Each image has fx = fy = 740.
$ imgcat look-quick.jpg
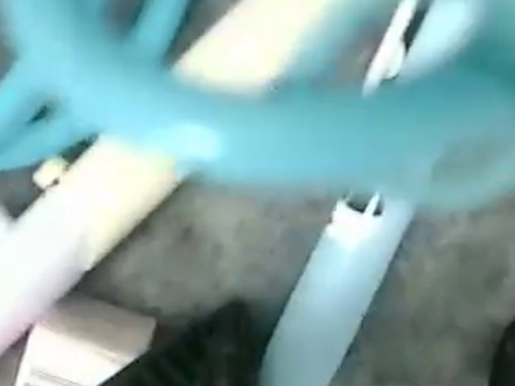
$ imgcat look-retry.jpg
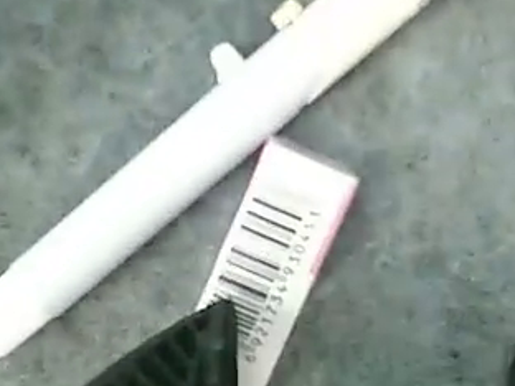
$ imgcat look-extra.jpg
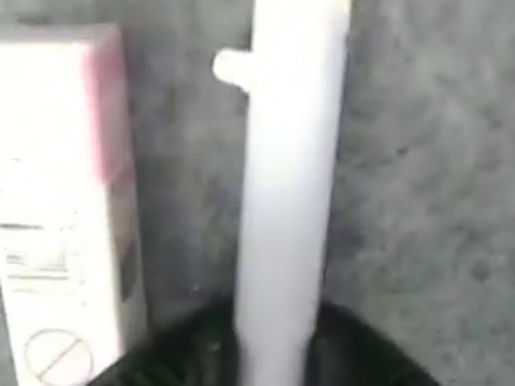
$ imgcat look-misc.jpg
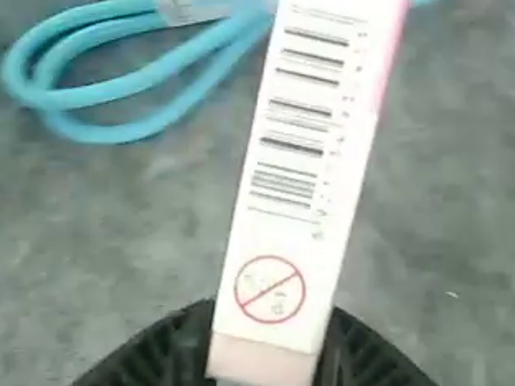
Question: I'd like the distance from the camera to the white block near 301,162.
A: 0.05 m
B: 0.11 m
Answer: B

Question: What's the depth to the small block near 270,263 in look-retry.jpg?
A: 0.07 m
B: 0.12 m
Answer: B

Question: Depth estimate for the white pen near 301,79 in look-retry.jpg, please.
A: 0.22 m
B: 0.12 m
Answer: B

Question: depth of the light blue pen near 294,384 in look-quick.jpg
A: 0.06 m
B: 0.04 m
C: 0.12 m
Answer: C

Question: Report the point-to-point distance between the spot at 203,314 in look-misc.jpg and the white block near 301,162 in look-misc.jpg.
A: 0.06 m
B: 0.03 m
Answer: B

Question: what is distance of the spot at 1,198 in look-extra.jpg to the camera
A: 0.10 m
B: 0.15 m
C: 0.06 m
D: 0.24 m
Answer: A

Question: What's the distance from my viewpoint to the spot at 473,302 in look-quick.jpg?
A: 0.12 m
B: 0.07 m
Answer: A

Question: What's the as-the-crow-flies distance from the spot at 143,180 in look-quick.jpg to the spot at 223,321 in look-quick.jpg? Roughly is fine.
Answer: 0.03 m

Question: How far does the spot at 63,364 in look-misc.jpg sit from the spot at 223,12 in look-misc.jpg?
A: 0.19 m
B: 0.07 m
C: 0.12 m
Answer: C

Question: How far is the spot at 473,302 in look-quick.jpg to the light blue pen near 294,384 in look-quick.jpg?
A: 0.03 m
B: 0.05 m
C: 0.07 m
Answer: A

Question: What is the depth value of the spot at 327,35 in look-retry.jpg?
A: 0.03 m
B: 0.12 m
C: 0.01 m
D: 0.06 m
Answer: B

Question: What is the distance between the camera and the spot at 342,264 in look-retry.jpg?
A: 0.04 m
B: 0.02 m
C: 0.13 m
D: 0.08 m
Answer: C

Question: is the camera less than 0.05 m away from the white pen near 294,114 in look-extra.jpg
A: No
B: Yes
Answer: A

